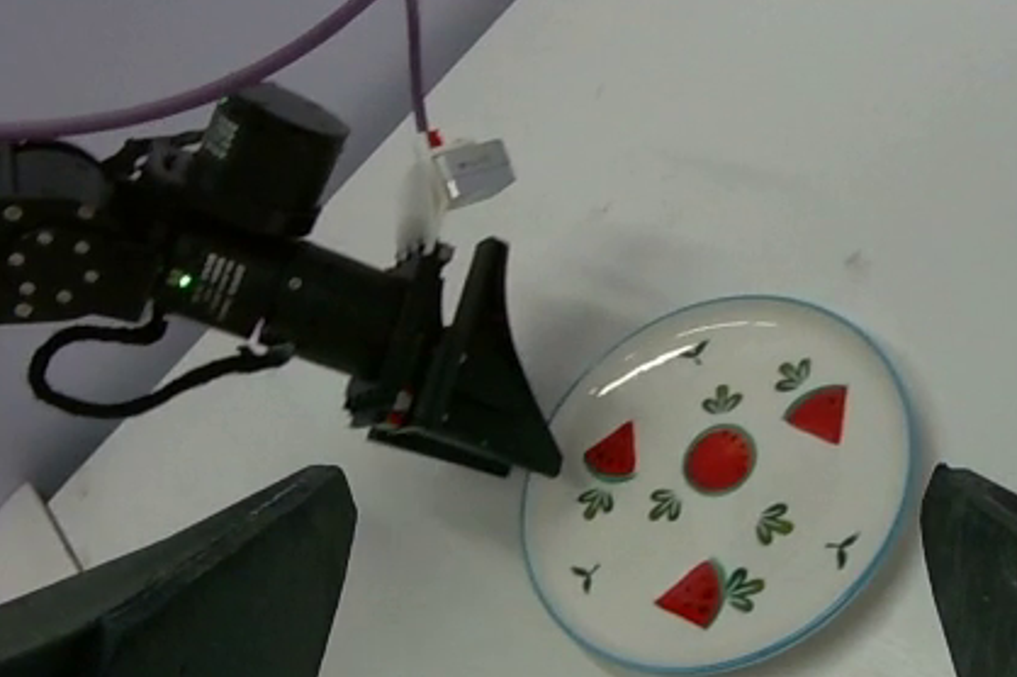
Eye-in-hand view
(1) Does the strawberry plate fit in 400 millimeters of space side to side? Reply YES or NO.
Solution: YES.
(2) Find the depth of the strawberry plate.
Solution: 467 millimeters.
